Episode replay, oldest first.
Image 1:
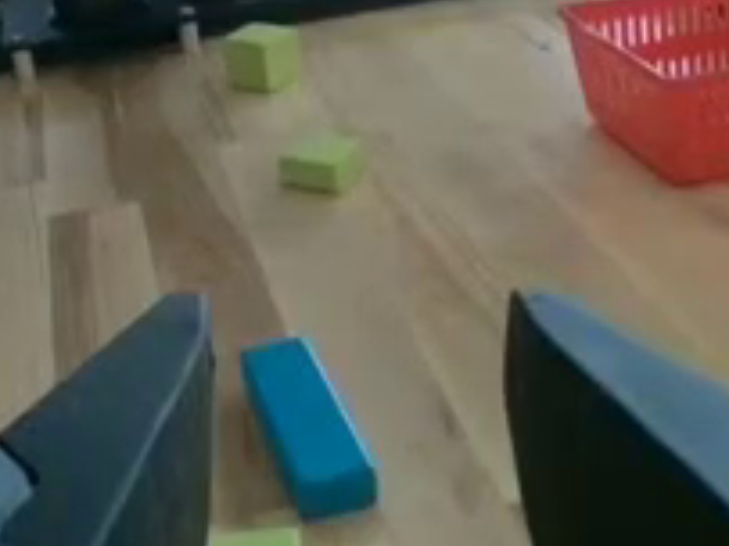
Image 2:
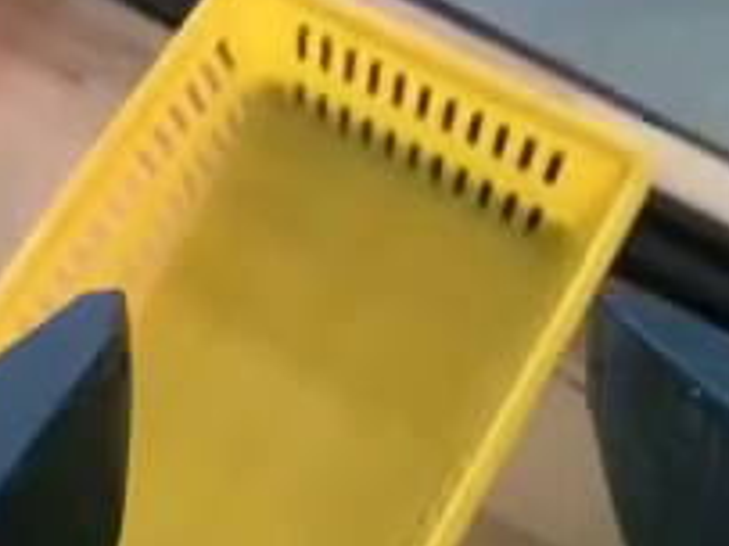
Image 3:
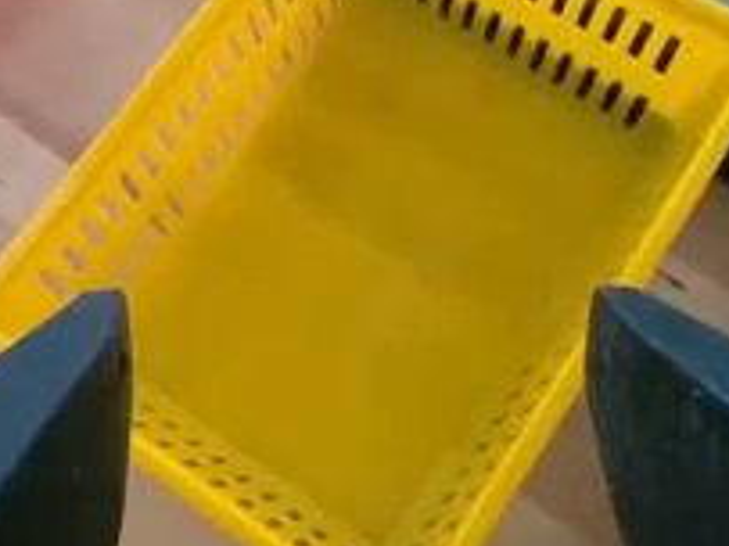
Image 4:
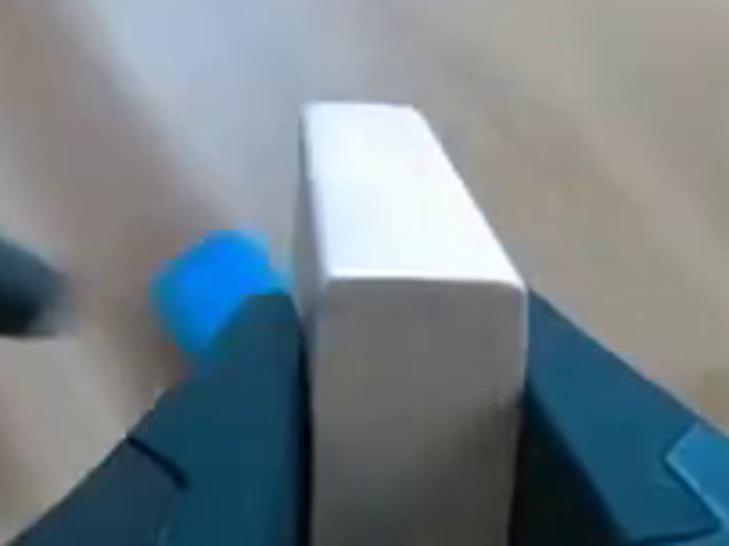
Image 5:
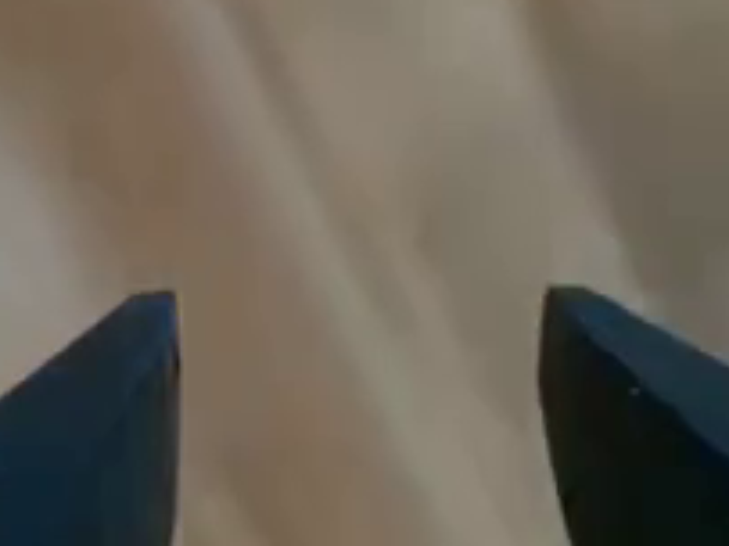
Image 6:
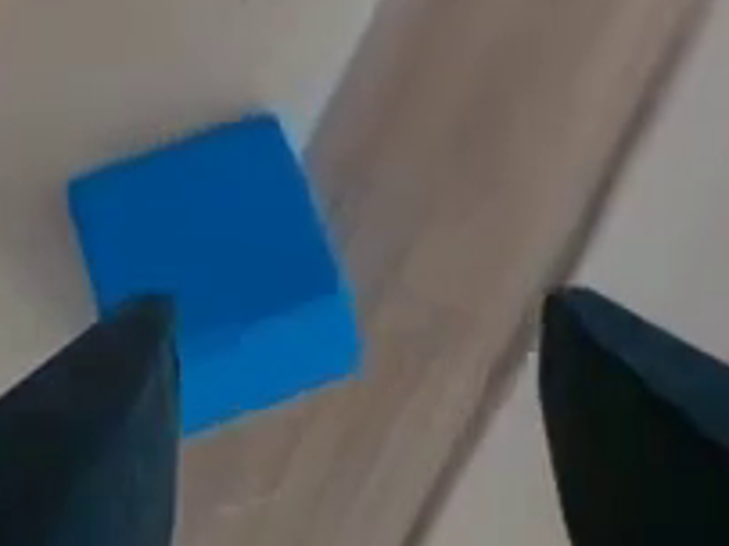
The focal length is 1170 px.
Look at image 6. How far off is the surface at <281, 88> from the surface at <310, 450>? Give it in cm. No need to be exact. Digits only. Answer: 6
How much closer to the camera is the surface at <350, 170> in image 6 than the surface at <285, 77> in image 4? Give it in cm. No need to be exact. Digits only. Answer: 13
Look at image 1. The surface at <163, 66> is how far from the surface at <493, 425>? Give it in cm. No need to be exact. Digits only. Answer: 38
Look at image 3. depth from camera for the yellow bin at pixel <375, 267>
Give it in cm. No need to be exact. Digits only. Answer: 30
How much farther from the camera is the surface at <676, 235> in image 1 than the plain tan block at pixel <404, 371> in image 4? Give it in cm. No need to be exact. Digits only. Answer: 41
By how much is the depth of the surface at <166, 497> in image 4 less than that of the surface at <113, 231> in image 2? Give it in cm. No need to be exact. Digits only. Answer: 22
